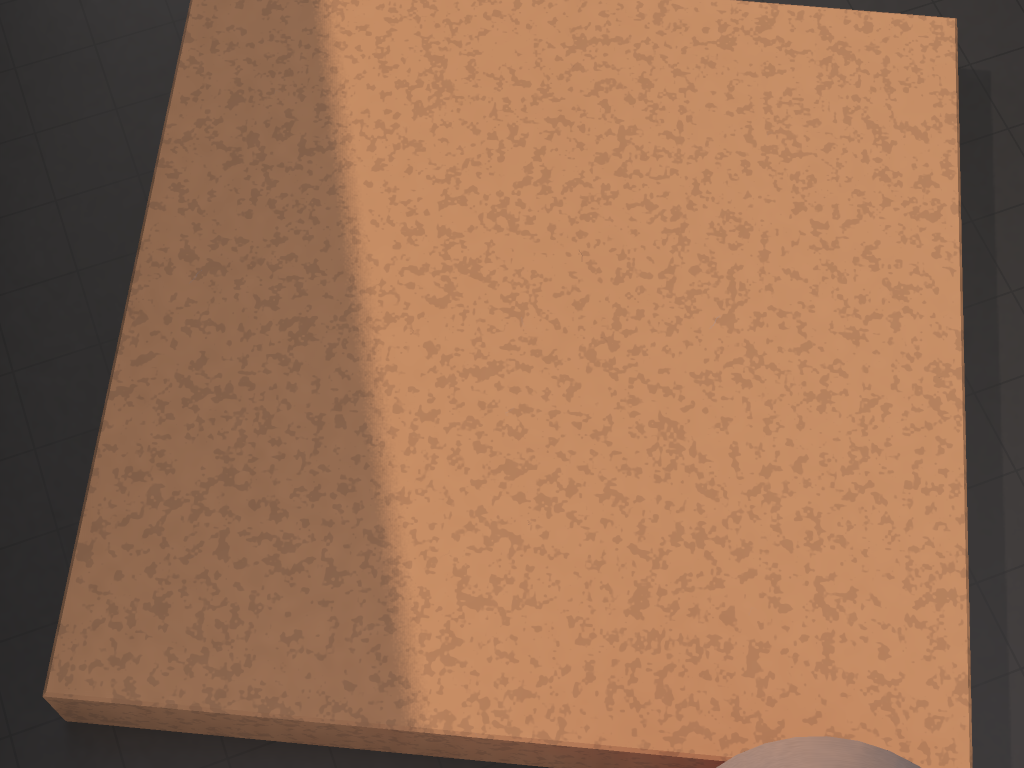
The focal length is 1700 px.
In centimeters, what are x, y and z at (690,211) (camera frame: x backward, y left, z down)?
(-40.9, -4.3, -4.1)

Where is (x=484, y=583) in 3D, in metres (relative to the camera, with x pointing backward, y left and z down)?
(-0.369, 0.006, 0.043)

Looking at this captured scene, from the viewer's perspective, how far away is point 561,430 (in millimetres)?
385

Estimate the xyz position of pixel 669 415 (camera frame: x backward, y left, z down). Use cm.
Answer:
(-38.6, -3.6, 0.7)

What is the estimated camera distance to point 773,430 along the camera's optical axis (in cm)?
38.5

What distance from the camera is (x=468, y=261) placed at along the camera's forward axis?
0.403 metres

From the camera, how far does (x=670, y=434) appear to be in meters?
0.384

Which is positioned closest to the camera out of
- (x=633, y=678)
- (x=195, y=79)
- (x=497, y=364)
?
(x=633, y=678)

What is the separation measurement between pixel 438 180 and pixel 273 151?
4.1 cm

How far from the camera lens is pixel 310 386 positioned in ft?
1.274

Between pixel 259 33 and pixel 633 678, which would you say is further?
pixel 259 33

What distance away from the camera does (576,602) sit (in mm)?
368

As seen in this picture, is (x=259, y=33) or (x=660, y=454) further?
(x=259, y=33)

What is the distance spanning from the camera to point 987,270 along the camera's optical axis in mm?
430

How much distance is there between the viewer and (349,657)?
1.187 feet

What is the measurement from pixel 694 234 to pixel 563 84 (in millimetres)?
53

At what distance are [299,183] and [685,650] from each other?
145 millimetres

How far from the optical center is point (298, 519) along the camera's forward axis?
375 millimetres

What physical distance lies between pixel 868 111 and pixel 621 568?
0.444 feet

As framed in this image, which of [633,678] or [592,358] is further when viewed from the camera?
[592,358]

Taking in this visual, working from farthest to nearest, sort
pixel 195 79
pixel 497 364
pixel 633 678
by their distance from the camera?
pixel 195 79
pixel 497 364
pixel 633 678

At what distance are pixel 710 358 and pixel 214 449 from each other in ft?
0.377

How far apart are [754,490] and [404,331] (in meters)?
0.088
